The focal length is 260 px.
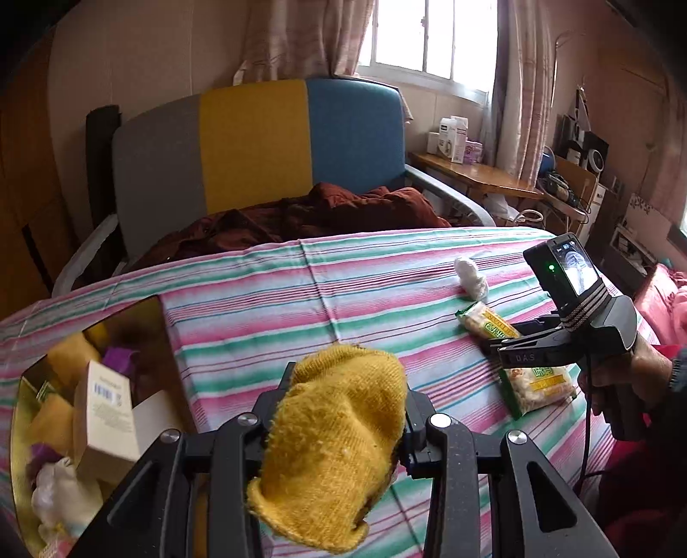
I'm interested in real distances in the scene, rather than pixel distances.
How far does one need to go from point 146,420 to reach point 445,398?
27.9 cm

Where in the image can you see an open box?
[26,386]

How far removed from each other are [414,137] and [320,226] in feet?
3.03

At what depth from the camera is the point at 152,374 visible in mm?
224

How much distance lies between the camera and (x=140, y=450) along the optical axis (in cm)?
14.4

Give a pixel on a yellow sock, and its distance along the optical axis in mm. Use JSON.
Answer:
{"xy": [331, 447], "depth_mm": 60}

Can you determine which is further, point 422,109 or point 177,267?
point 422,109

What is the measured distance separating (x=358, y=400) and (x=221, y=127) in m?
0.94

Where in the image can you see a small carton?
[105, 412]

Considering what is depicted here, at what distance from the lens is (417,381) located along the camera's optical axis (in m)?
0.24

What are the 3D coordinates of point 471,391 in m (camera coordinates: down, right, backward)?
(0.093, 0.132, -0.234)

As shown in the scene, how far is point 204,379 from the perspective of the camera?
23.0 centimetres

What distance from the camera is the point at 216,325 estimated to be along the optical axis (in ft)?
0.94

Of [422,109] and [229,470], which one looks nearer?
[229,470]

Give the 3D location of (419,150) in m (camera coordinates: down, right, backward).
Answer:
(-0.799, 0.417, -1.201)

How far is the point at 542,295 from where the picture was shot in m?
0.36

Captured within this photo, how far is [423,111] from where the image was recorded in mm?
1072

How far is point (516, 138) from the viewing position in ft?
3.40

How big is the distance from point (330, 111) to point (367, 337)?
2.775 ft

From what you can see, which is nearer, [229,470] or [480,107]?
[229,470]
